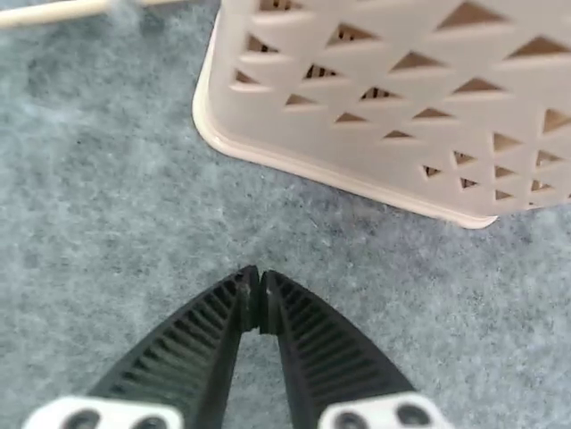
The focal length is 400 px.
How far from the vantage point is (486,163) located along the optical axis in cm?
12.1

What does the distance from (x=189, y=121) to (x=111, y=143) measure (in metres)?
0.029

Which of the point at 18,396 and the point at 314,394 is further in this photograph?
the point at 18,396

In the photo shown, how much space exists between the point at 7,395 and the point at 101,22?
0.130m

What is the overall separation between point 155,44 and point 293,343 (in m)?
0.122

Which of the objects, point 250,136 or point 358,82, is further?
point 250,136

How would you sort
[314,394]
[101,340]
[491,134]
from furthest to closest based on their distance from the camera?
1. [101,340]
2. [491,134]
3. [314,394]

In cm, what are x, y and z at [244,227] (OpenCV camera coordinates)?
(-1.8, 0.5, 15.0)

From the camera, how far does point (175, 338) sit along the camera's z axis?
98mm

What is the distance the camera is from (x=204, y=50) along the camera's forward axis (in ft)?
0.519

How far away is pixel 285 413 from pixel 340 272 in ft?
0.178

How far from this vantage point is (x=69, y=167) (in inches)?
5.41

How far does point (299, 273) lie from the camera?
0.503 ft

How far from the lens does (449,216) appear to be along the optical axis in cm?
17.0

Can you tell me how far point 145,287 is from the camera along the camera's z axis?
137 millimetres

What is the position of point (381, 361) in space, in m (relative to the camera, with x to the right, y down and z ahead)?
(0.020, 0.033, 0.090)

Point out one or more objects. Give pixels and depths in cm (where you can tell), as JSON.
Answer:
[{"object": "chopstick", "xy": [63, 10]}, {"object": "basket wall", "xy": [393, 98], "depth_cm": 9.7}]

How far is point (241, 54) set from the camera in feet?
0.306
